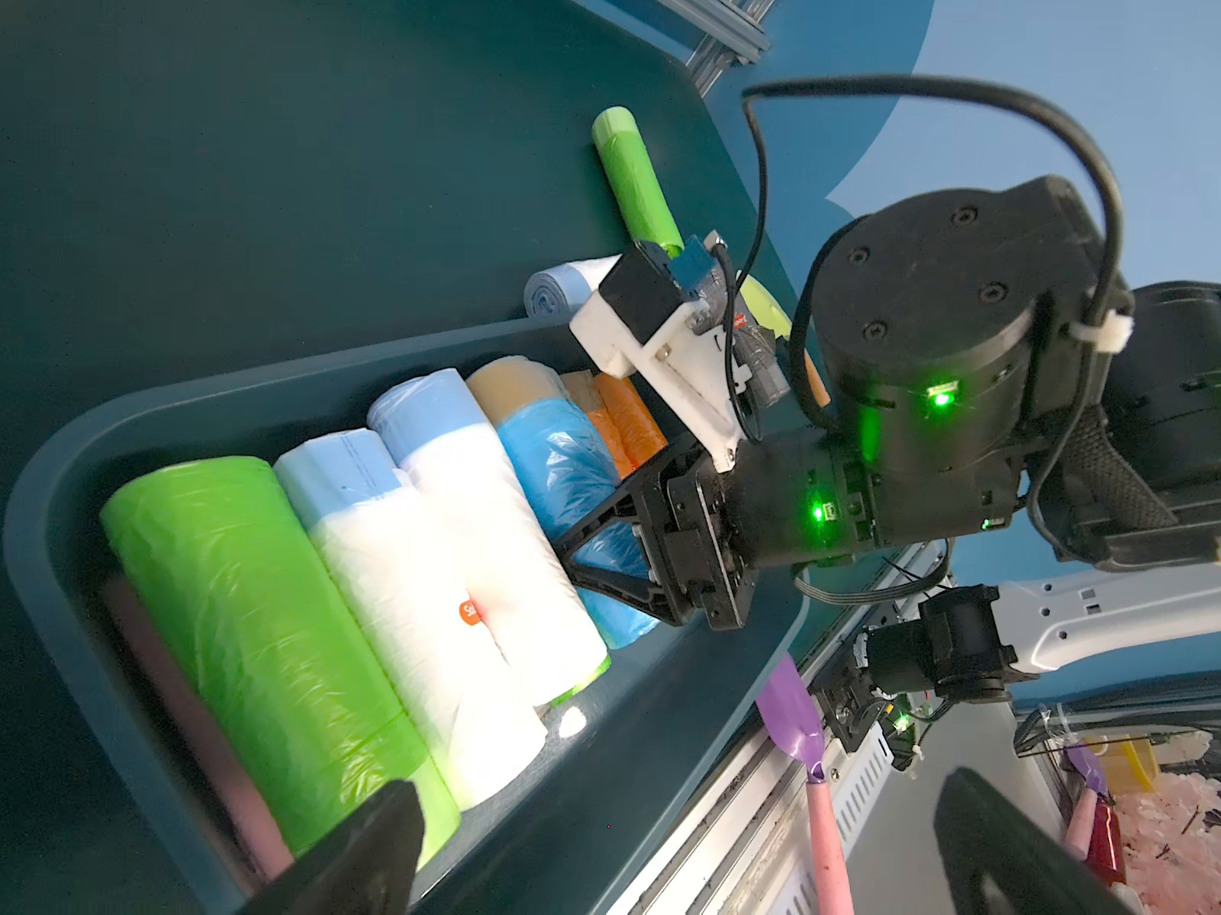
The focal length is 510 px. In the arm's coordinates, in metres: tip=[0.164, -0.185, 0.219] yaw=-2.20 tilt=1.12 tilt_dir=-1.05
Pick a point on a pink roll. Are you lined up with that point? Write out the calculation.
Pink roll: pixel (254, 824)
Spot straight below the gripper: (383, 790)
Gap right in the picture ≈ -0.049 m
Gap up in the picture ≈ -0.010 m
Picture right, in the arm's axes = (cos(yaw), sin(yaw)) = (cos(-2.20), sin(-2.20)) = (-0.589, -0.808)
Picture up, in the arm's axes = (-sin(yaw), cos(yaw)) = (0.808, -0.589)
Move = gap right × picture right + gap up × picture up = -0.049 × (-0.589, -0.808) + (-0.010) × (0.808, -0.589) = (0.021, 0.045) m
New position = tip + move = (0.164, -0.185) + (0.021, 0.045) = (0.185, -0.140) m
Distance to move = √(0.021² + 0.045²) = 0.050 m
Lined up (within 0.02 m)? 0.050 ≥ 0.02, so no
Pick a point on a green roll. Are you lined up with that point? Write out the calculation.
Green roll: pixel (223, 566)
Spot straight below the gripper: (383, 790)
Gap right in the picture ≈ -0.080 m
Gap up in the picture ≈ 0.057 m
Picture right, in the arm's axes = (cos(yaw), sin(yaw)) = (cos(-2.20), sin(-2.20)) = (-0.589, -0.808)
Picture up, in the arm's axes = (-sin(yaw), cos(yaw)) = (0.808, -0.589)
Move = gap right × picture right + gap up × picture up = -0.080 × (-0.589, -0.808) + 0.057 × (0.808, -0.589) = (0.093, 0.031) m
New position = tip + move = (0.164, -0.185) + (0.093, 0.031) = (0.257, -0.154) m
Distance to move = √(0.093² + 0.031²) = 0.098 m
Lined up (within 0.02 m)? 0.098 ≥ 0.02, so no
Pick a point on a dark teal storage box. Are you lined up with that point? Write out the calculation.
Dark teal storage box: pixel (549, 849)
Spot straight below the gripper: (383, 790)
Gap right in the picture ≈ 0.075 m
Gap up in the picture ≈ -0.023 m
Picture right, in the arm's axes = (cos(yaw), sin(yaw)) = (cos(-2.20), sin(-2.20)) = (-0.589, -0.808)
Picture up, in the arm's axes = (-sin(yaw), cos(yaw)) = (0.808, -0.589)
Move = gap right × picture right + gap up × picture up = 0.075 × (-0.589, -0.808) + (-0.023) × (0.808, -0.589) = (-0.063, -0.047) m
New position = tip + move = (0.164, -0.185) + (-0.063, -0.047) = (0.101, -0.232) m
Distance to move = √((-0.063)² + (-0.047)²) = 0.079 m
Lined up (within 0.02 m)? 0.079 ≥ 0.02, so no
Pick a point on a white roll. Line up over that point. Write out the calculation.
White roll: pixel (372, 522)
Spot straight below the gripper: (383, 790)
Gap right in the picture ≈ -0.044 m
Gap up in the picture ≈ 0.083 m
Picture right, in the arm's axes = (cos(yaw), sin(yaw)) = (cos(-2.20), sin(-2.20)) = (-0.589, -0.808)
Picture up, in the arm's axes = (-sin(yaw), cos(yaw)) = (0.808, -0.589)
Move = gap right × picture right + gap up × picture up = -0.044 × (-0.589, -0.808) + 0.083 × (0.808, -0.589) = (0.093, -0.013) m
New position = tip + move = (0.164, -0.185) + (0.093, -0.013) = (0.257, -0.198) m
Distance to move = √(0.093² + (-0.013)²) = 0.094 m
Already lined up (within 0.02 m)? 0.094 ≥ 0.02, so no
